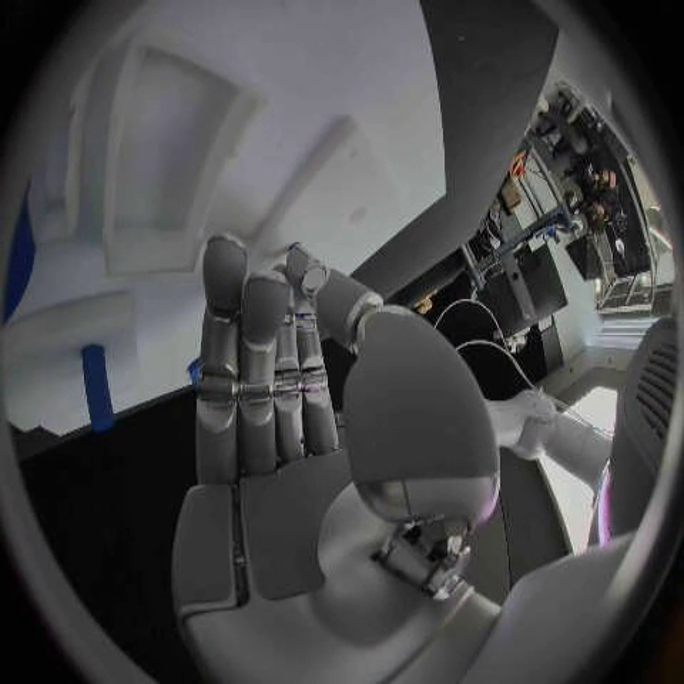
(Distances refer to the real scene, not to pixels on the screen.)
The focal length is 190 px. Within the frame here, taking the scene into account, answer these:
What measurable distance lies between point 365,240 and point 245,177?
5.42 inches

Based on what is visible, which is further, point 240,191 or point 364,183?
point 364,183

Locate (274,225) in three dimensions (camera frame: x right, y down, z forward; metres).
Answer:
(-0.037, -0.055, 0.102)

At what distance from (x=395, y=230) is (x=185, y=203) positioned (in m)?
0.20

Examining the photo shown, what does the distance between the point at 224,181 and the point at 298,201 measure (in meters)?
0.04

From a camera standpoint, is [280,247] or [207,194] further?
[280,247]

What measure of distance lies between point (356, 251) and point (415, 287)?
1186mm

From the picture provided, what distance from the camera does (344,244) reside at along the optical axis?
167mm

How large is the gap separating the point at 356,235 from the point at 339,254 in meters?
0.02

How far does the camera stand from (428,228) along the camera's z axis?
10.06 inches

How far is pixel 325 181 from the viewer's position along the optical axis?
0.09 meters

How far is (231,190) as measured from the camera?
0.228 feet

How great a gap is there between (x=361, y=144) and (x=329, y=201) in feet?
0.12

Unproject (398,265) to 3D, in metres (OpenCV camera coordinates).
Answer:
(0.121, -0.120, 0.355)

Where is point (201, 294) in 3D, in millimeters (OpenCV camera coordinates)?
(-98, -27, 117)

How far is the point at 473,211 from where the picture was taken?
27.3 centimetres

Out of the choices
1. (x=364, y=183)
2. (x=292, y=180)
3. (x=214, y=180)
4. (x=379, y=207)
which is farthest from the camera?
(x=379, y=207)

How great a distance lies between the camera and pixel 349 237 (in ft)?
0.53

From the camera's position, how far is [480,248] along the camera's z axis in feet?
4.72

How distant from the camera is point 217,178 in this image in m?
0.06

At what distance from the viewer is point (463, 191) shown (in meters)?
0.19

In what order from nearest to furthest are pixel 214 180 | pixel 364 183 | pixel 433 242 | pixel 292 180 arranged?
pixel 214 180
pixel 292 180
pixel 364 183
pixel 433 242

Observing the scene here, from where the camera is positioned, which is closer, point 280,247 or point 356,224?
point 280,247
